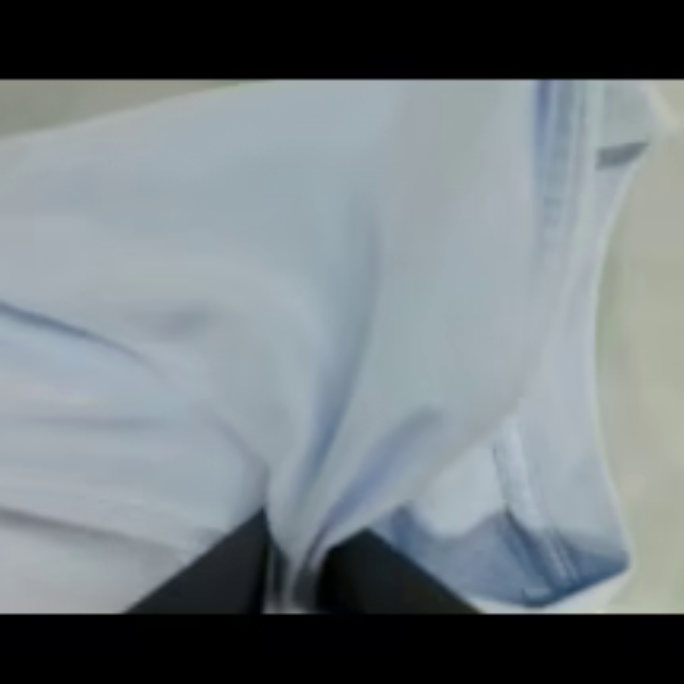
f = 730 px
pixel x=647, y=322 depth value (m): 0.227
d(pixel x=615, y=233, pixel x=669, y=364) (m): 0.049
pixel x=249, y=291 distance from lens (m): 0.215
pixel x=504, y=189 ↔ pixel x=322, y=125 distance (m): 0.054
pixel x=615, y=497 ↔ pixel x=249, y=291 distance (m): 0.134
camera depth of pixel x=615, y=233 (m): 0.215
